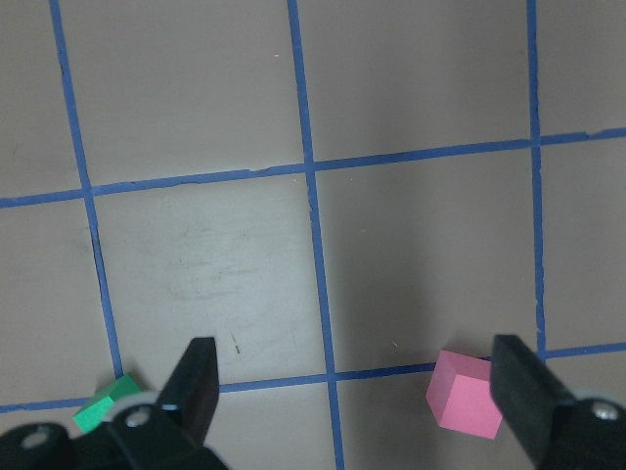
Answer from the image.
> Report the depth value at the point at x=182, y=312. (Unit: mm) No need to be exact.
503 millimeters
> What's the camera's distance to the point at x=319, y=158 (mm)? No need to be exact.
478 millimeters
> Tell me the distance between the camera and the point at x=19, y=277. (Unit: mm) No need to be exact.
495 millimeters
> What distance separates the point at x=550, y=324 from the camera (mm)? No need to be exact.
509 millimeters
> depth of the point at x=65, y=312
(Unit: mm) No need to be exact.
502 millimeters
